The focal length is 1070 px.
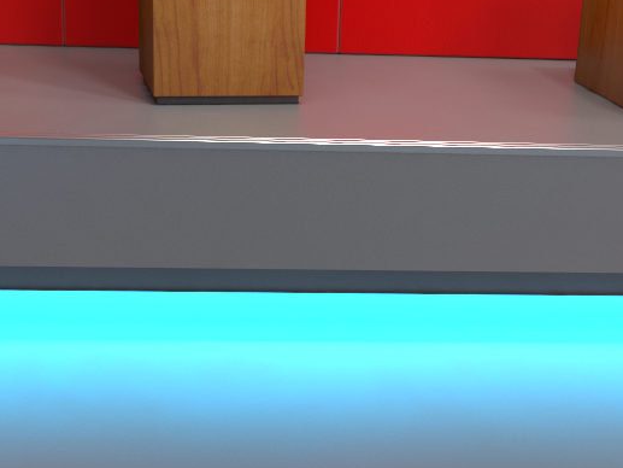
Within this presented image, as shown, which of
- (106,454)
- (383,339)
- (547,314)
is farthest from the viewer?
(547,314)

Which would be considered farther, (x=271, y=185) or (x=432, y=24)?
(x=432, y=24)

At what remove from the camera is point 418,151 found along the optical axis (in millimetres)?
1229

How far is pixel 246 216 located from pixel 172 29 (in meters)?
0.31

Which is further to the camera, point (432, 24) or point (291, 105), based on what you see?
point (432, 24)

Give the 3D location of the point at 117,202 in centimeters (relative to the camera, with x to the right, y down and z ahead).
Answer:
(-22, -4, 123)

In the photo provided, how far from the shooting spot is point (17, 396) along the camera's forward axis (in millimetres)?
1144

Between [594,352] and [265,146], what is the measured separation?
48cm

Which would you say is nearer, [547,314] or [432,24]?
[547,314]

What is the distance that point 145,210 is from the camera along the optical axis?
48.5 inches

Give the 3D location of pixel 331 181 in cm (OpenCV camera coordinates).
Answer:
(2, -6, 124)

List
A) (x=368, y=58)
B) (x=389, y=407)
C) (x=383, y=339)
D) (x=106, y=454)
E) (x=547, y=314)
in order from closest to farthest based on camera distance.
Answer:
(x=106, y=454) → (x=389, y=407) → (x=383, y=339) → (x=547, y=314) → (x=368, y=58)

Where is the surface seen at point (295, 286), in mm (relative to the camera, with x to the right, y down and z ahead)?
(-22, 73, 1483)

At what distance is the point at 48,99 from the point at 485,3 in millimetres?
892

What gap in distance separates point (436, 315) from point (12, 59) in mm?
849

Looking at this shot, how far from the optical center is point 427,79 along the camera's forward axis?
173 cm

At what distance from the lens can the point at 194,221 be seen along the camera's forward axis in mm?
1240

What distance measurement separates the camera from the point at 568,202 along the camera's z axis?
126 cm

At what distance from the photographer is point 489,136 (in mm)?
1302

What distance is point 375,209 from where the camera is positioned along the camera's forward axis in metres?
1.25

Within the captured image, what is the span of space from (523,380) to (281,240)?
0.32 m

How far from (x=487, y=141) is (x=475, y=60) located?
0.73 meters

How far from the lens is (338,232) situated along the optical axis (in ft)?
4.12
